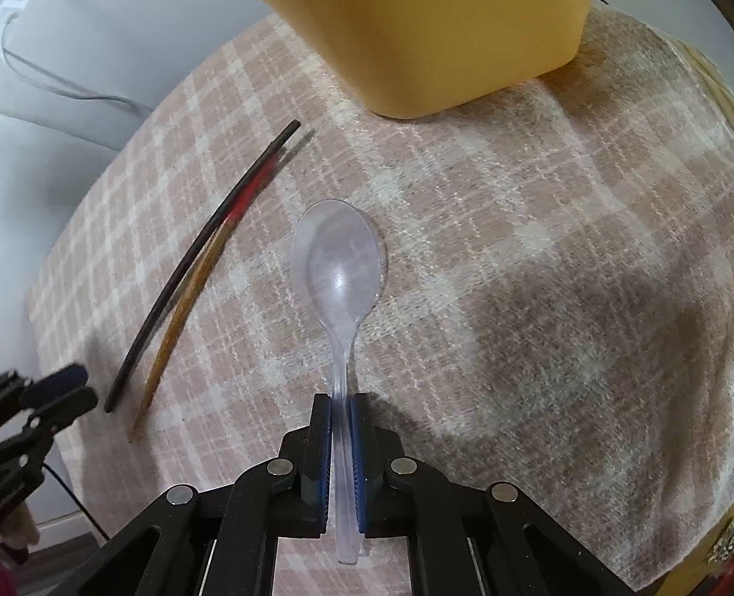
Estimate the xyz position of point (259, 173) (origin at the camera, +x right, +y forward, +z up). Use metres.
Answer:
(-0.050, 0.142, 0.061)

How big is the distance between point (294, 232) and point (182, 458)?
0.488ft

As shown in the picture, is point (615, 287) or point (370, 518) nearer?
point (370, 518)

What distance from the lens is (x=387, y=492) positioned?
0.229ft

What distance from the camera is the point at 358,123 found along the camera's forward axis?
13.2cm

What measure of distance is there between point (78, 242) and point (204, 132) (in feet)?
0.614

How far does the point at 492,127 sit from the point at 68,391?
0.921 ft

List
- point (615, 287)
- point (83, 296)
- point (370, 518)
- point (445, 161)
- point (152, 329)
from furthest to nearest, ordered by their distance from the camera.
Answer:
point (83, 296) > point (152, 329) > point (445, 161) > point (615, 287) > point (370, 518)

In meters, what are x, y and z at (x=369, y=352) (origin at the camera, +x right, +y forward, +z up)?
(0.001, 0.123, -0.021)

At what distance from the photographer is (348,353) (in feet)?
0.408

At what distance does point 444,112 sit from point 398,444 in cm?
13.0

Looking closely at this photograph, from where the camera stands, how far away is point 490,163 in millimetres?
112

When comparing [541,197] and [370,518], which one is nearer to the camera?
[370,518]

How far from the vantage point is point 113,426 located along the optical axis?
0.597 feet

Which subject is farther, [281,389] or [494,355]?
[281,389]

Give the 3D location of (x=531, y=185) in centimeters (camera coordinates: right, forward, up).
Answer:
(6.3, 10.7, 4.3)

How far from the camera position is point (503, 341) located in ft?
0.353

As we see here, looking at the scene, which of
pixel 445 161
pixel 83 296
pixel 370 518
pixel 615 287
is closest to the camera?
pixel 370 518

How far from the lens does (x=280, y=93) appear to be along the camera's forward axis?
0.147 meters

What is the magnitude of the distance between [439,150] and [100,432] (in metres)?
0.317

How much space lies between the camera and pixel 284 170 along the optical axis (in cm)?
14.2

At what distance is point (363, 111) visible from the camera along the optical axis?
0.432 ft

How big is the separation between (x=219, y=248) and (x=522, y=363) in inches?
5.75
